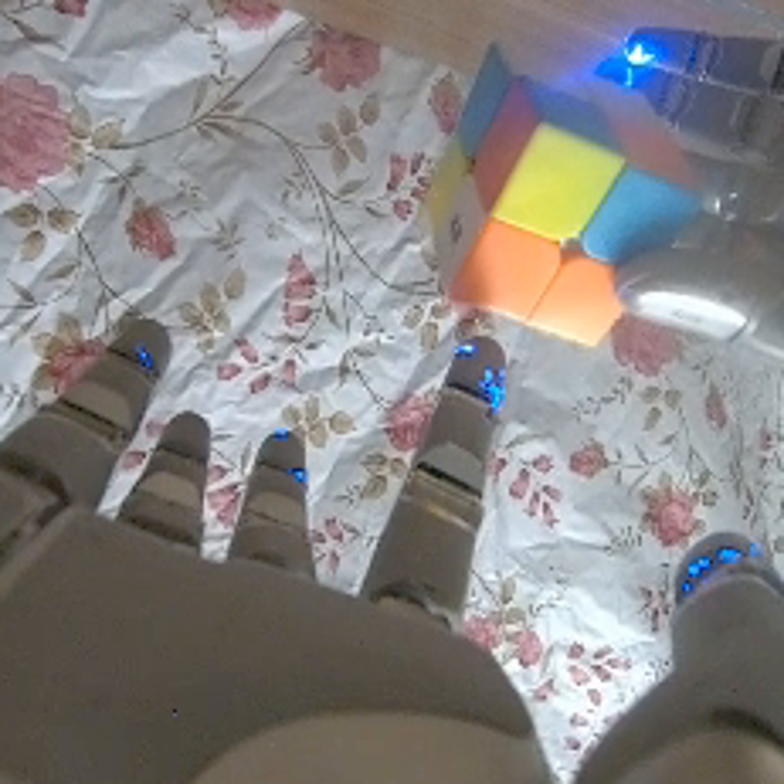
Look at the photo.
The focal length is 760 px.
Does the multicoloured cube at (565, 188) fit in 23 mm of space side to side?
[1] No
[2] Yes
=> 1
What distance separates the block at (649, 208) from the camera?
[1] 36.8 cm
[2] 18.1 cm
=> 2
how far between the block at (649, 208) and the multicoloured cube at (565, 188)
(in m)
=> 0.022 m
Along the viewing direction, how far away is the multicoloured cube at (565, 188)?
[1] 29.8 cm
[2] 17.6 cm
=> 2
